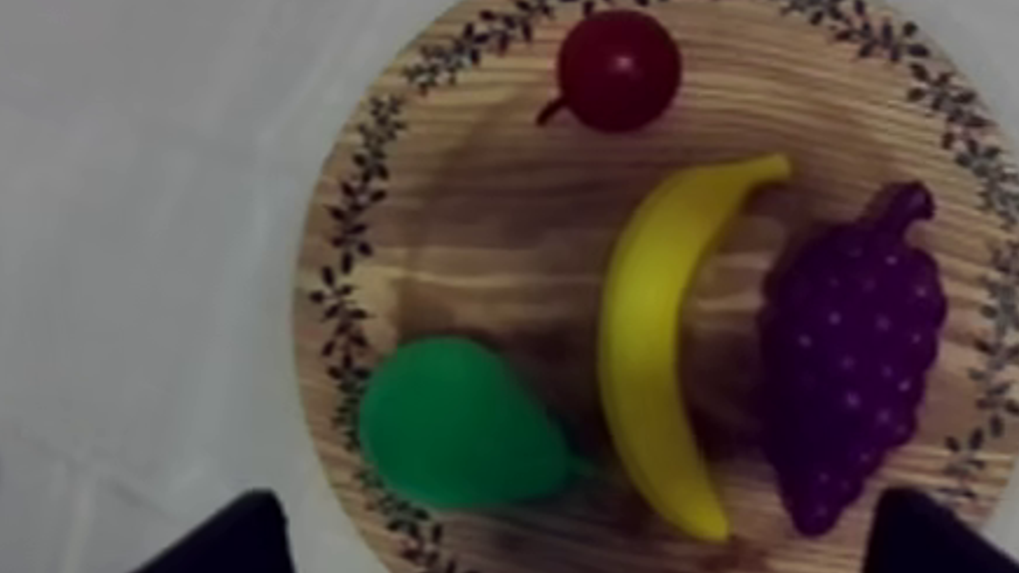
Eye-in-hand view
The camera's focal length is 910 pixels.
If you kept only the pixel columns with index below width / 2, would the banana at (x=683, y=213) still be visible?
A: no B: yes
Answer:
A
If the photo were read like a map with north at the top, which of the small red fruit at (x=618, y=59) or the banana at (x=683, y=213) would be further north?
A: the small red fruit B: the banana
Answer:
A
